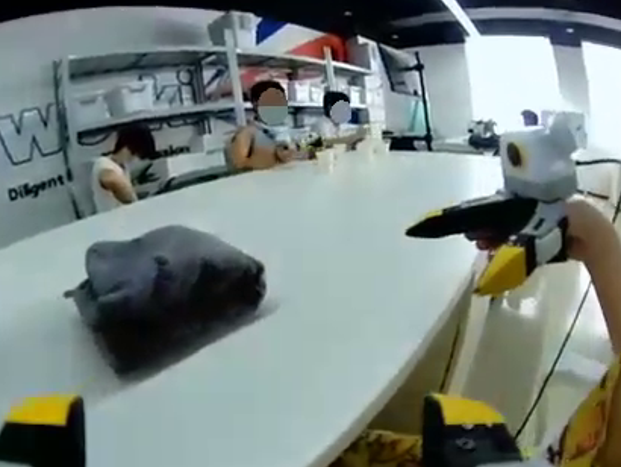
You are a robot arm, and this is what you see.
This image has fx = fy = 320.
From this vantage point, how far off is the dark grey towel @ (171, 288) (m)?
0.263
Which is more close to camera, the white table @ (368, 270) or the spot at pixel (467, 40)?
white table @ (368, 270)
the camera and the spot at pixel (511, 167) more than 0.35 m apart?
No
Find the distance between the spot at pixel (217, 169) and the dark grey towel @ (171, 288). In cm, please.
267.0
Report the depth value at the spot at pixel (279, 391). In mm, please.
217
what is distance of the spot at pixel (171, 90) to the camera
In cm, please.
314.7
